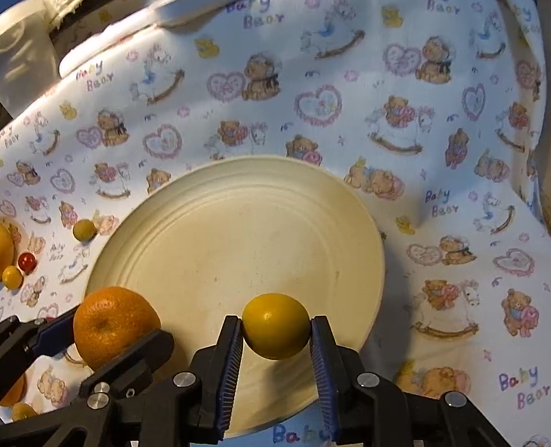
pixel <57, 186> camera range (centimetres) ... 26
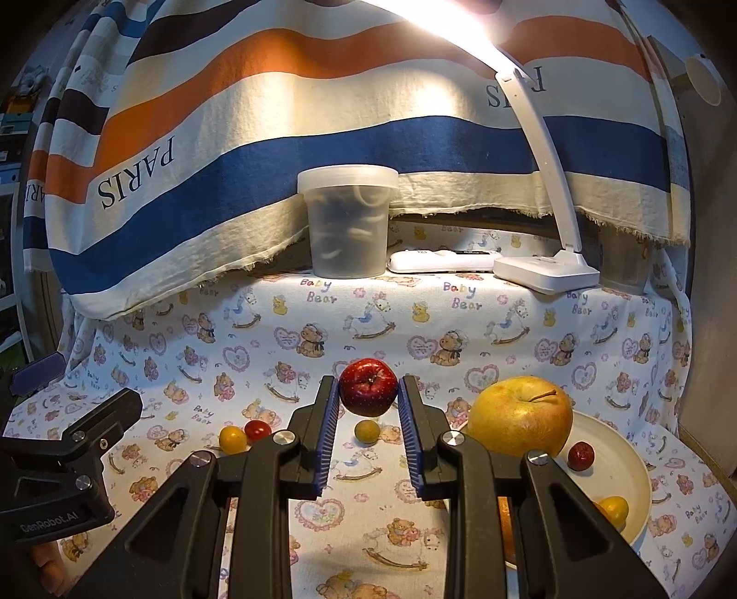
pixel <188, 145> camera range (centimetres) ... 21
